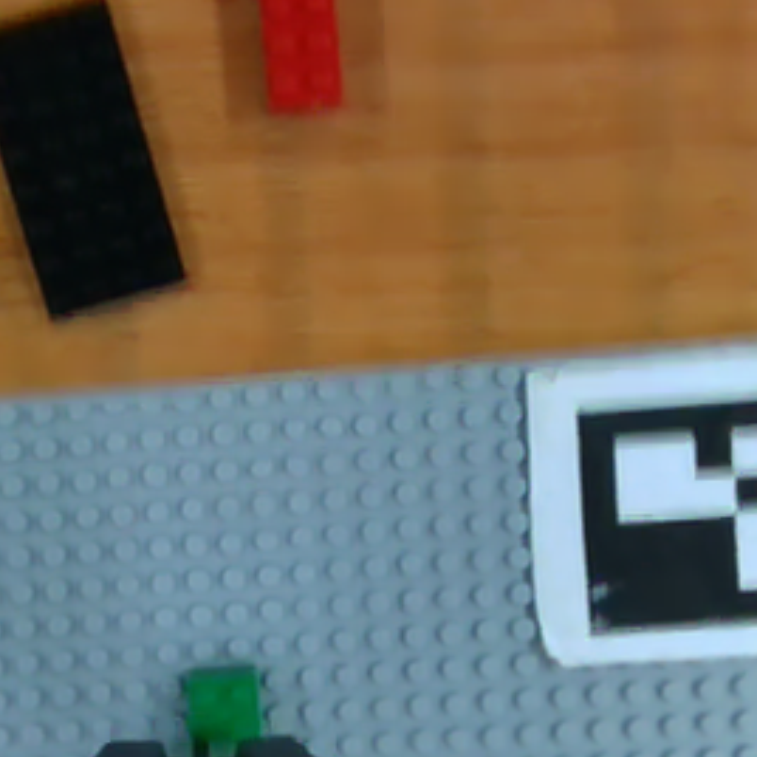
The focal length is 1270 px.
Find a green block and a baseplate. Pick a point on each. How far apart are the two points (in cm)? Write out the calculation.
Green block: at (221, 713), depth: about 28.0 cm
Baseplate: at (4, 557), depth: about 28.7 cm
Difference in the image plane: about 5.9 cm
Depth difference = 28.7 - 28.0 = 0.7 cm
Total distance = sqrt(difference in the image plane^2 + depth difference^2) = sqrt(5.9^2 + 0.7^2) = 5.9 cm
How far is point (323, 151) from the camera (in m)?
0.282
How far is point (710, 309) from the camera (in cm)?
28.3
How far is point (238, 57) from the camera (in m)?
0.281
